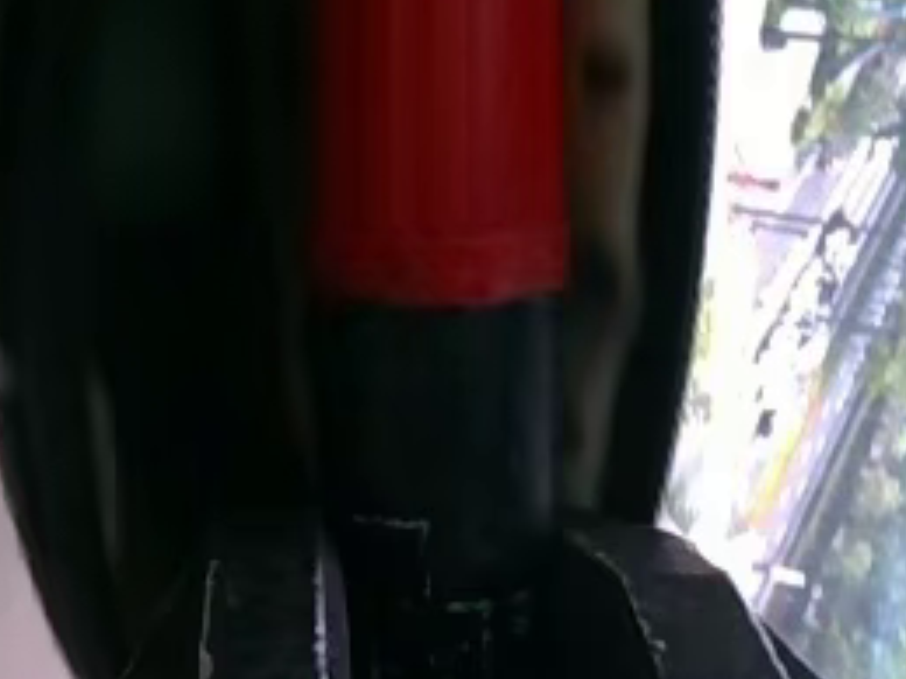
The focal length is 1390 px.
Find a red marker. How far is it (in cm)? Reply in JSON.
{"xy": [432, 40], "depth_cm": 8.4}
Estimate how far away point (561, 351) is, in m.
0.096
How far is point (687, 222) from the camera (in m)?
0.094
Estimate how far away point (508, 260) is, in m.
0.087
